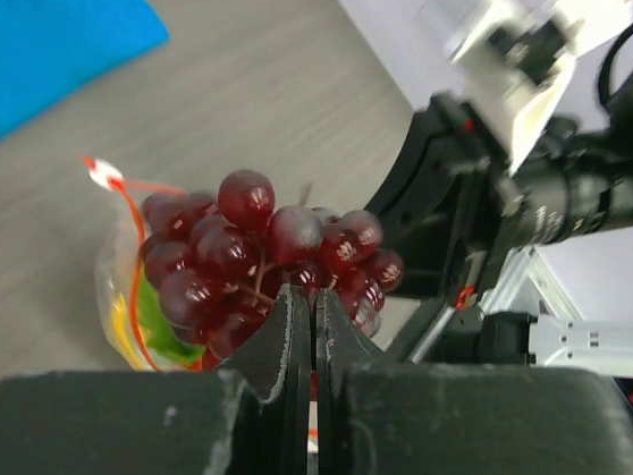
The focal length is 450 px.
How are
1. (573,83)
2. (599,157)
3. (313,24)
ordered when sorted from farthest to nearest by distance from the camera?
(313,24), (573,83), (599,157)

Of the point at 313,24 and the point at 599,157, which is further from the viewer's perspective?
the point at 313,24

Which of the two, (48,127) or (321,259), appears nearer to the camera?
(321,259)

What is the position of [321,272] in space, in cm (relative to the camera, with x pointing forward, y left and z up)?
(18.2, -0.2, -1.4)

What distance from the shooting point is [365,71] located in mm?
709

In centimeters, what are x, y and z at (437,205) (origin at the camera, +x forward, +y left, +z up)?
(21.3, -5.8, 1.5)

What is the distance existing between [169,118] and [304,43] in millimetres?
255

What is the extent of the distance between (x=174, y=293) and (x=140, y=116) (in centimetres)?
38.9

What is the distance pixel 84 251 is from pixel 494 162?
0.386 meters

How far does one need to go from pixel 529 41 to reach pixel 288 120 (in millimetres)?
467

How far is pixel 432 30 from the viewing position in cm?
17.8

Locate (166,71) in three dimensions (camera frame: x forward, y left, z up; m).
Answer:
(0.527, 0.178, 0.196)

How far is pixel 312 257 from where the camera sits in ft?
0.586

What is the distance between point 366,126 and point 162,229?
531 millimetres

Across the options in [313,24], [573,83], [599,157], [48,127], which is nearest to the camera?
[599,157]

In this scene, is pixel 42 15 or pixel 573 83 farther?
pixel 573 83

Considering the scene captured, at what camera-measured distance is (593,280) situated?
763mm

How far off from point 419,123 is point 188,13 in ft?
1.525

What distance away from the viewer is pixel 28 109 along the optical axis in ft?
1.382

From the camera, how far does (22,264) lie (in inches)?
15.81

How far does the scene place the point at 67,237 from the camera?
1.399ft

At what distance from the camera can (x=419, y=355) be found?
608 mm

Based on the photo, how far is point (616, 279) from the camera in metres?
0.736
